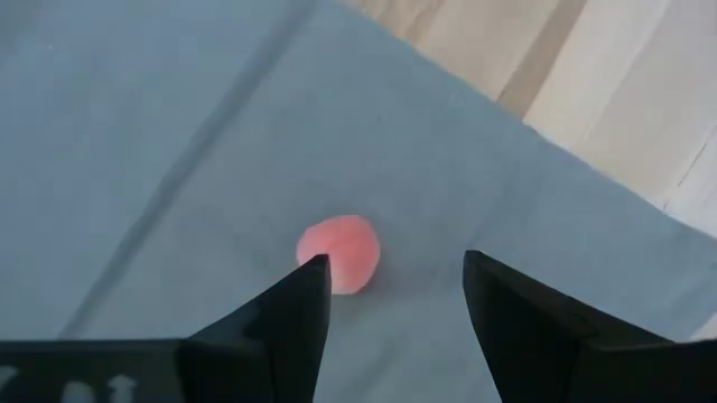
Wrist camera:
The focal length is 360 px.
Input: The spot at pixel (482, 237) is how far from the camera in inches? Round it. Reply in plain English.
Output: Maybe 7 inches.
Input: Estimate how far from the lens the spot at pixel (191, 232) is. Measure in inches. Round it. Reply in plain English.
Output: About 6 inches from the camera.
Input: What's the distance from my viewpoint to the spot at pixel (289, 115) in inches? Round it. Reply in plain English.
Output: About 7 inches.
Input: Judging from the image, how far is the spot at pixel (191, 232) from the spot at pixel (629, 236) in inches? Round it. Reply in plain English.
Output: My estimate is 8 inches.
Input: What's the straight distance from the spot at pixel (680, 287) over to the spot at pixel (482, 237) in inches? Round it. Reply in plain English.
Output: approx 4 inches
Input: Tell me the distance from the viewpoint to the spot at pixel (680, 287). Measure in inches. Round it. Reply in plain English.
Output: Roughly 7 inches.
Input: Tell me how far into the scene the spot at pixel (390, 306) sits, measured from the camera. Measure in inches. Round it. Reply in plain English.
Output: Approximately 6 inches.
